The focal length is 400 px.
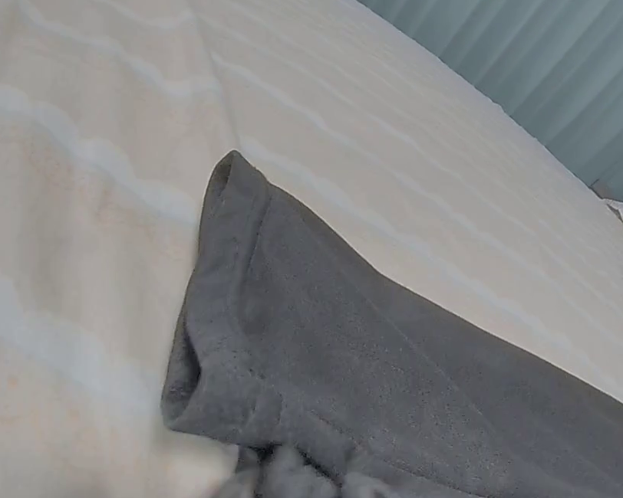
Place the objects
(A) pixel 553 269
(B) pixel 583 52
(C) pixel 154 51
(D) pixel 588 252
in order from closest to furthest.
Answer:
(C) pixel 154 51 → (A) pixel 553 269 → (D) pixel 588 252 → (B) pixel 583 52

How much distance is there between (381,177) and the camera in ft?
0.874

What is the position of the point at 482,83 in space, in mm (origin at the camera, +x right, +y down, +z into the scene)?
(651, -637, 1404)

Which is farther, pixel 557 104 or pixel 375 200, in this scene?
pixel 557 104

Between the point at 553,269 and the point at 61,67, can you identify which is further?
the point at 553,269

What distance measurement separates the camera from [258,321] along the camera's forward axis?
11.5 cm

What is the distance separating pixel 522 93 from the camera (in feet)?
4.551

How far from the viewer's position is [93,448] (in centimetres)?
8.1

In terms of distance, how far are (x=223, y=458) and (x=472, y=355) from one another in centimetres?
11.5

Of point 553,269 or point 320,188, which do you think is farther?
point 553,269

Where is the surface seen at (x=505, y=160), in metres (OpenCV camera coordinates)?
(0.296, -0.138, 0.571)

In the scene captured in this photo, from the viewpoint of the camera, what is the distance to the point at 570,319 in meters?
0.300

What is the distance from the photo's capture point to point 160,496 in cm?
8.1

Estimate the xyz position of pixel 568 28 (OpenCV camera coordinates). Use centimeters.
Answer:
(93.0, -81.5, 120.3)

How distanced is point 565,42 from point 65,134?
166.6cm

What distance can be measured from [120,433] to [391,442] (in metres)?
0.077

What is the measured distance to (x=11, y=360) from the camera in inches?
3.25

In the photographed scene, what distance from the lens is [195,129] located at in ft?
0.606

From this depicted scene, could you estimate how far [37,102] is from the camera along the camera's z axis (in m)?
0.143

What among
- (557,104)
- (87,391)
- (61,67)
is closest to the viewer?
(87,391)

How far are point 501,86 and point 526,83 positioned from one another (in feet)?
0.327

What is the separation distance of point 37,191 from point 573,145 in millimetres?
1819

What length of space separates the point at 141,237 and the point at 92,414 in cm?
6.5
